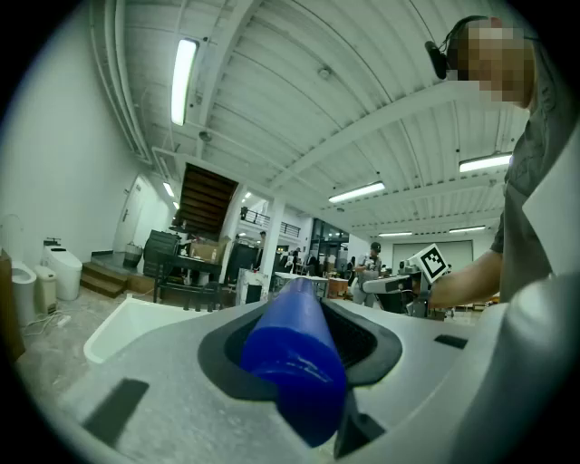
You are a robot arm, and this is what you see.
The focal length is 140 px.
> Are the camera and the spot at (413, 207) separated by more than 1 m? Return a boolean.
True
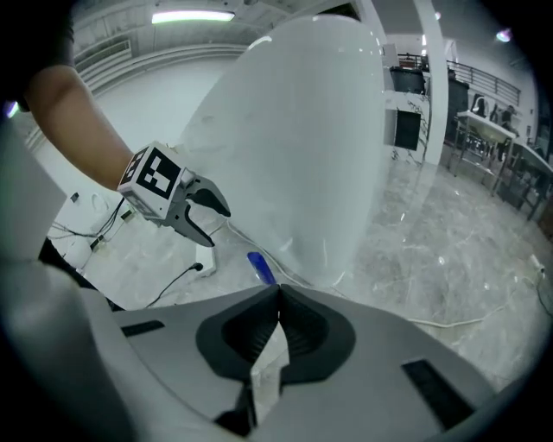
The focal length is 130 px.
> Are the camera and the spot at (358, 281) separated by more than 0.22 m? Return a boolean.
True
